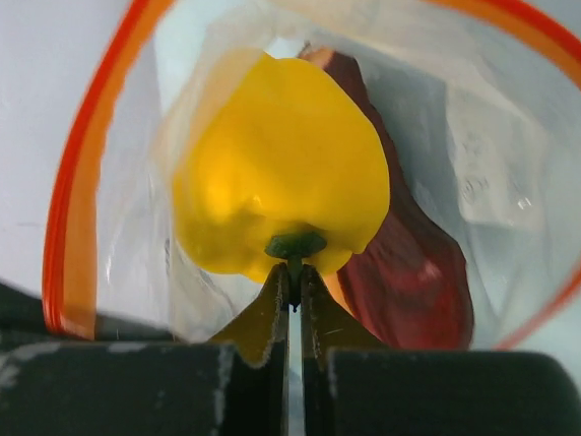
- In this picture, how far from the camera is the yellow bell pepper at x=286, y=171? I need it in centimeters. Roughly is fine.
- 13 centimeters
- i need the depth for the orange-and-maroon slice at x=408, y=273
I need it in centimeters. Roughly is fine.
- 20 centimeters
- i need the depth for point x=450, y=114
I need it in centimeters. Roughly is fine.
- 23 centimeters
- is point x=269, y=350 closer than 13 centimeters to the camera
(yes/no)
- yes
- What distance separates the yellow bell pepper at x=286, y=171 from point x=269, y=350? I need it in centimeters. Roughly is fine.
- 7 centimeters
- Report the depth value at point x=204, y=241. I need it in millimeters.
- 137 millimeters
